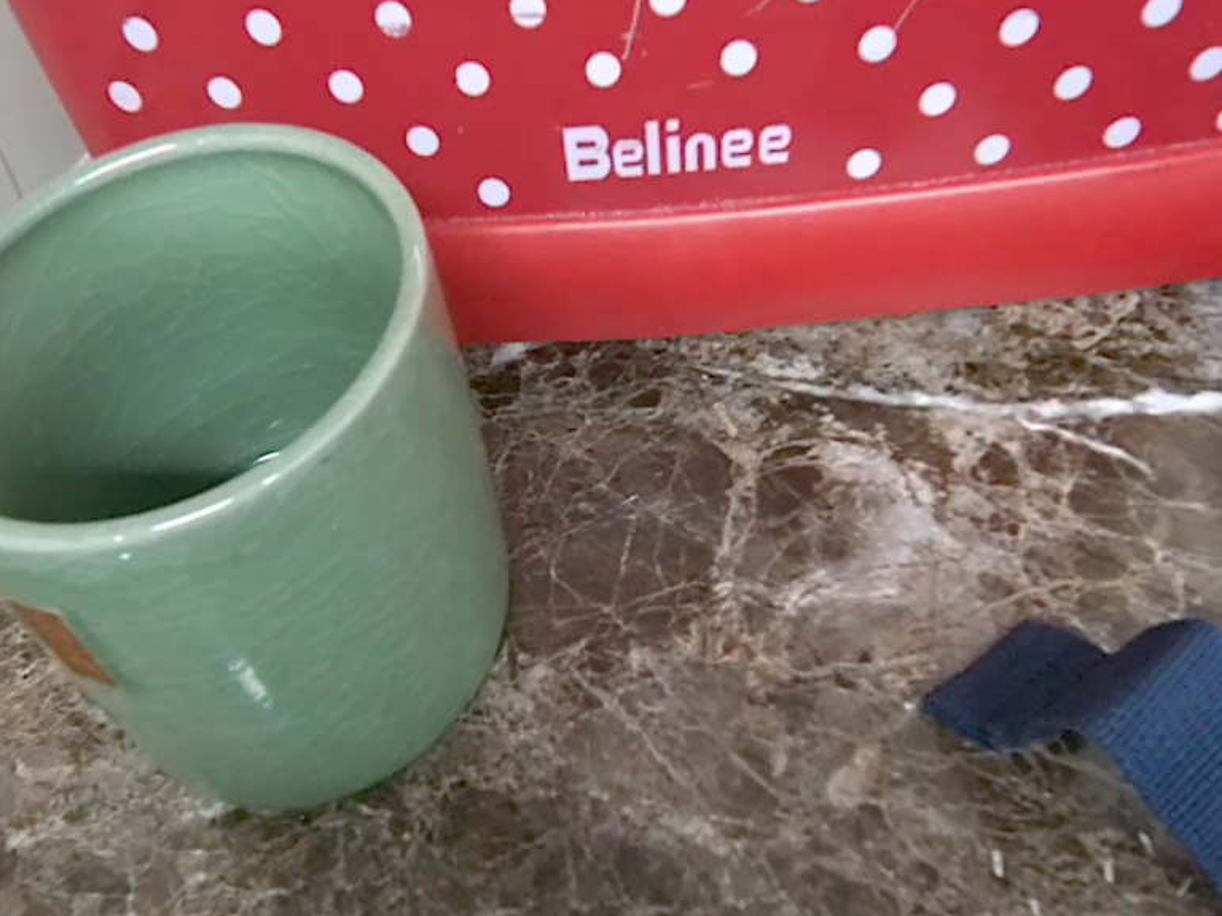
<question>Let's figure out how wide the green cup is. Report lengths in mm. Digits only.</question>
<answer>69</answer>
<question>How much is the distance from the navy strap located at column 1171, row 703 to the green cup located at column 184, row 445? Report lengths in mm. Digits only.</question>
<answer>180</answer>
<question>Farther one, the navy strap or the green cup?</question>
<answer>green cup</answer>
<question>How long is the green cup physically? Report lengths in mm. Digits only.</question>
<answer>106</answer>
